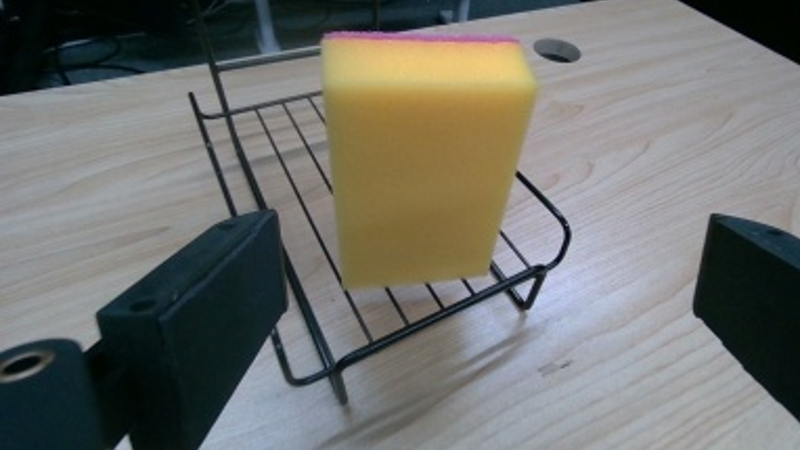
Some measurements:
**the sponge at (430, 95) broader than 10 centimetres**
No

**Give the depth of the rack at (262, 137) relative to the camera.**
Maybe 32.7 centimetres.

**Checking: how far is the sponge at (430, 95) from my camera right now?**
About 14.5 centimetres.

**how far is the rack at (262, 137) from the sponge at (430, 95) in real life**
My estimate is 22.1 centimetres.

